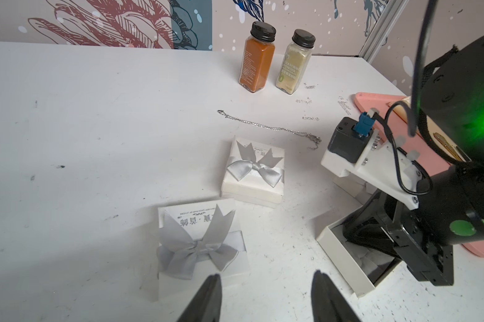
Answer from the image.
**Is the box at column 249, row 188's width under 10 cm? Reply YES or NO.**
YES

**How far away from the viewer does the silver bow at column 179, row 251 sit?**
17.6 cm

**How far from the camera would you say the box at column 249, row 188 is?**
24.3 cm

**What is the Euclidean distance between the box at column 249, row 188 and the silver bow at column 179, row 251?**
9.6 cm

